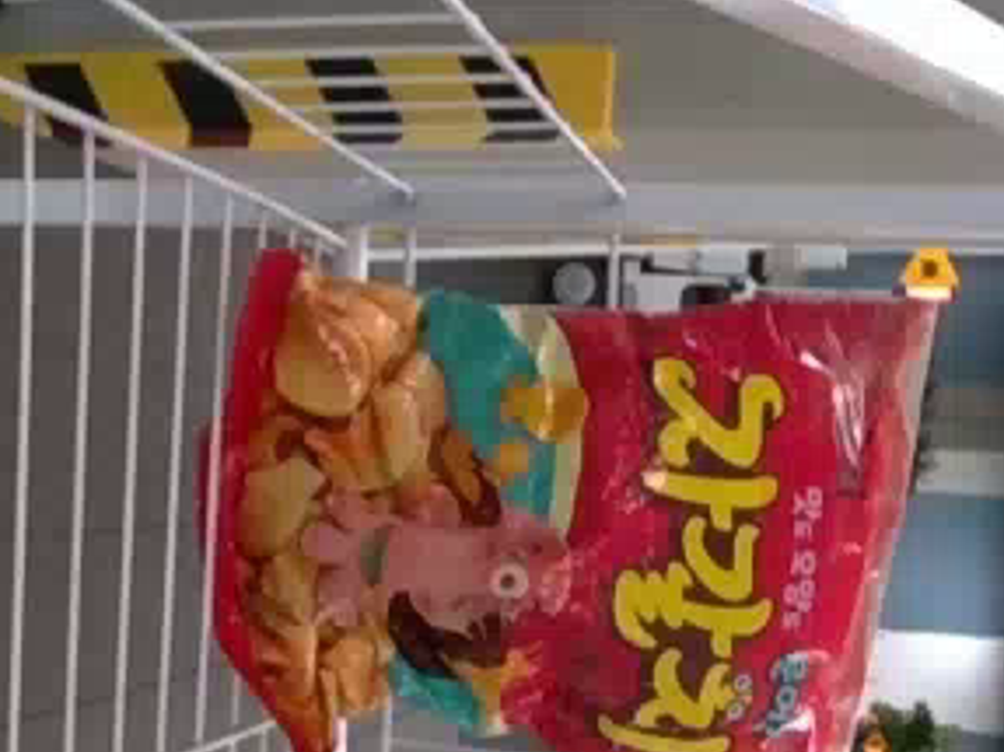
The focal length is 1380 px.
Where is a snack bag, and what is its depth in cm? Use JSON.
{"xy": [578, 529], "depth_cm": 39.2}
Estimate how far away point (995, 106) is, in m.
0.299
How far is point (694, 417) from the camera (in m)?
0.403
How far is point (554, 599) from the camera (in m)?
0.390
